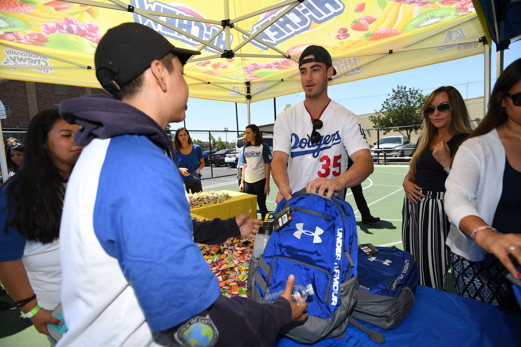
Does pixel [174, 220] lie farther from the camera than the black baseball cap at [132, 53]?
No
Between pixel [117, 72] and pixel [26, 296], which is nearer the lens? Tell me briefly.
pixel [117, 72]
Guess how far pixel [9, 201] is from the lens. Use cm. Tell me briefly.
Depth: 103.9 centimeters.
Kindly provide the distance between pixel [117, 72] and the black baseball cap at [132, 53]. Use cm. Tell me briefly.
Around 5.7 centimeters, point to point.
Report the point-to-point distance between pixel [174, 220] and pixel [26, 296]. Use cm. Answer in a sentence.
My estimate is 86.4 centimeters.
